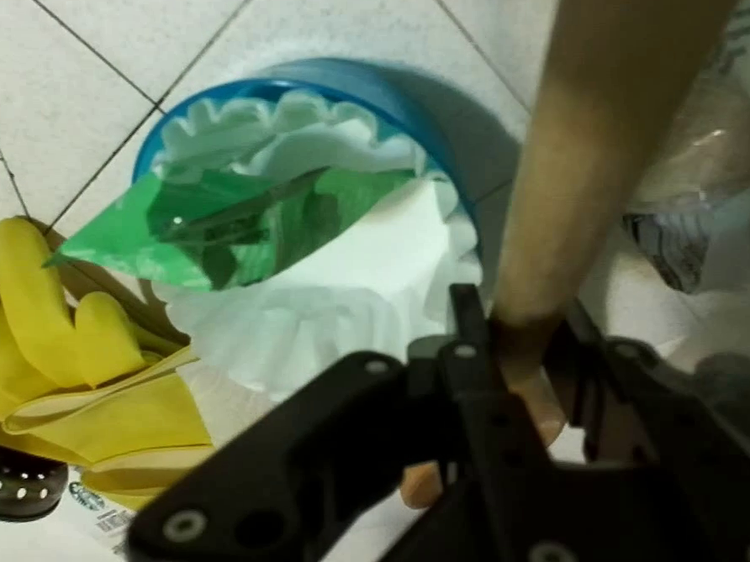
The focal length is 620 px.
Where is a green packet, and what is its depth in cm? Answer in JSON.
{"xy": [209, 228], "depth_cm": 14.8}
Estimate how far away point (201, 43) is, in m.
0.218
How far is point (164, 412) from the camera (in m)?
0.308
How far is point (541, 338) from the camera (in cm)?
15.1
